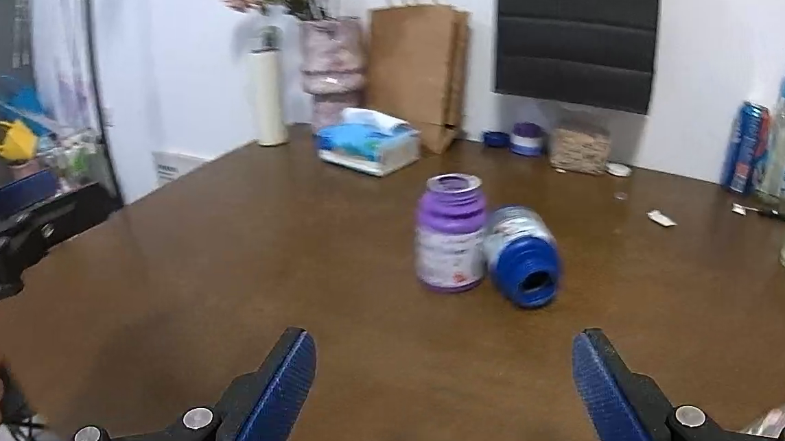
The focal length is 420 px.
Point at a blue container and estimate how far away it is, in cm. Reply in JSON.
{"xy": [523, 254], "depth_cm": 35.3}
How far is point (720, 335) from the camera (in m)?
0.33
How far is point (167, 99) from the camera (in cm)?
111.4
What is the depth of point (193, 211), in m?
0.52
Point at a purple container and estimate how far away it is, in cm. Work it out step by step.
Pixel: (451, 243)
Endpoints: (448, 292), (452, 173)
Size in the image = √((452 − 448)² + (292 − 173)²) = 119 px
Actual size ≈ 11.0 cm
Distance = focal length × actual size ÷ size in the image = 420 × 11.0 ÷ 119 = 38.8 cm
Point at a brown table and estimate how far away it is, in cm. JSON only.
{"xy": [313, 233], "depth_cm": 48.3}
